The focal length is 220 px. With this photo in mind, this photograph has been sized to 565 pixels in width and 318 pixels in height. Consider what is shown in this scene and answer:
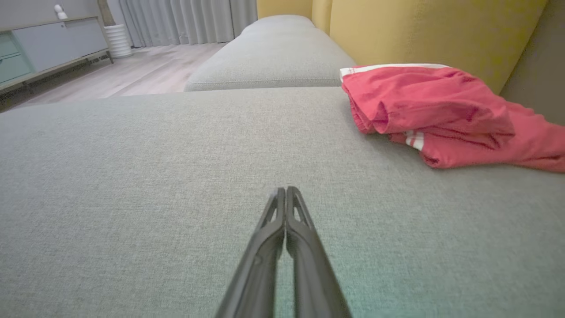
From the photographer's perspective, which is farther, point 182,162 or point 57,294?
point 182,162

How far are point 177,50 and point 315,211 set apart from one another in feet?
12.304

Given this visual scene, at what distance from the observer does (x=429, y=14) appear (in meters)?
0.453

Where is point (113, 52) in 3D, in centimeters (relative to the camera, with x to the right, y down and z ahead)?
(-223.5, -163.0, 276.8)

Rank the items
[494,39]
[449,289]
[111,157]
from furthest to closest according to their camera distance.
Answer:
1. [494,39]
2. [111,157]
3. [449,289]

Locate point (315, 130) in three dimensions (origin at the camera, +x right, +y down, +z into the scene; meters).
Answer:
(0.040, -0.057, 0.268)

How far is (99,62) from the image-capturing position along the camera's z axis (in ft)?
8.872

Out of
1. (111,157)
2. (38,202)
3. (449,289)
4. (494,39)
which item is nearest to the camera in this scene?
(449,289)

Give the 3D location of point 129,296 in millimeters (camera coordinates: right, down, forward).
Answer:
(-102, 80, 141)

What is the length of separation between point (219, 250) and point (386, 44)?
66.1 cm

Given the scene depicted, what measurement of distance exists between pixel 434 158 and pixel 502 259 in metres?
0.097

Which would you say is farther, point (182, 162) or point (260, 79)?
point (260, 79)

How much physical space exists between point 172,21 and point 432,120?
4.270 m

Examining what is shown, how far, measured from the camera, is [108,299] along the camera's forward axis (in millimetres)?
140

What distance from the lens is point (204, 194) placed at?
19.5cm

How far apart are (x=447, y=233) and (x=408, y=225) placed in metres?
0.029

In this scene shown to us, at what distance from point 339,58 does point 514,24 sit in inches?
16.86

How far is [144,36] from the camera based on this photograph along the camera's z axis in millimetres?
3391

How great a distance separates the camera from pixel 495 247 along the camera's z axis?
0.513 feet

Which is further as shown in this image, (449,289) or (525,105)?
(525,105)

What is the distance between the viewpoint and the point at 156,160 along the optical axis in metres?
0.229

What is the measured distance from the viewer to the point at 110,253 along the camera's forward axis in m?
0.159

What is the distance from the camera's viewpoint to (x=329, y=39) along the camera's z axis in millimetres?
1015
